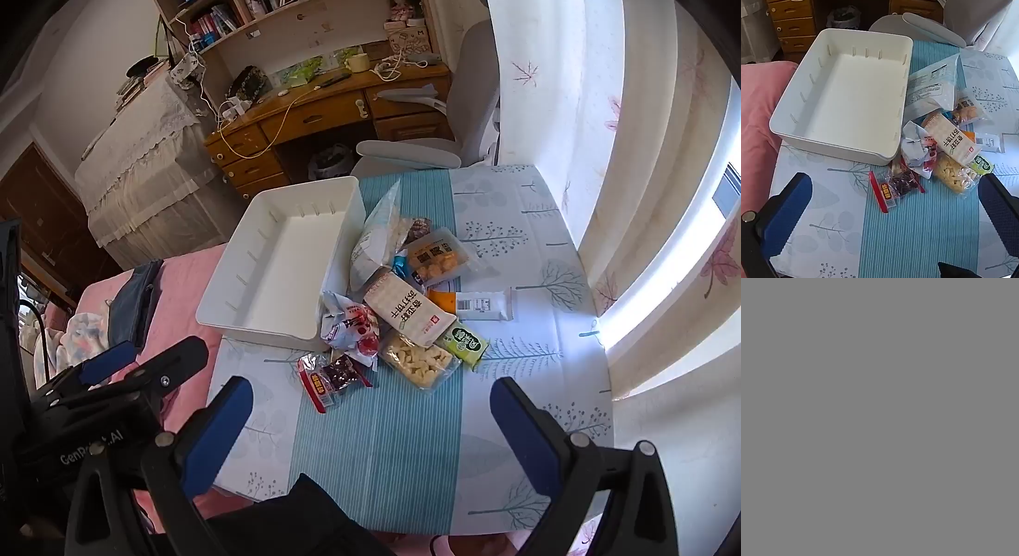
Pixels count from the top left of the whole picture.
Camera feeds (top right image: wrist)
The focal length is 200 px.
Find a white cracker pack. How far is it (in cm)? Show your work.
Pixel: (947, 137)
Edges: (926, 119), (973, 160)
Size in the image = √((973 − 926)² + (160 − 119)²) = 62 px
True size ≈ 12.3 cm
Depth = focal length × true size ÷ size in the image = 200 × 12.3 ÷ 62 = 39.7 cm
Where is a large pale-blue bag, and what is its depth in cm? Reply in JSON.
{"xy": [933, 87], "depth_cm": 36.7}
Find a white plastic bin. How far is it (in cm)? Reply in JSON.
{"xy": [816, 126], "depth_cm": 41.6}
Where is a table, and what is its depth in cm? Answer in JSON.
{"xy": [910, 239], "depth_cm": 31.4}
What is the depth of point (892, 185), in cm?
34.0
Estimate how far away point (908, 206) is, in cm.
34.6
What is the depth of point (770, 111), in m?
0.567
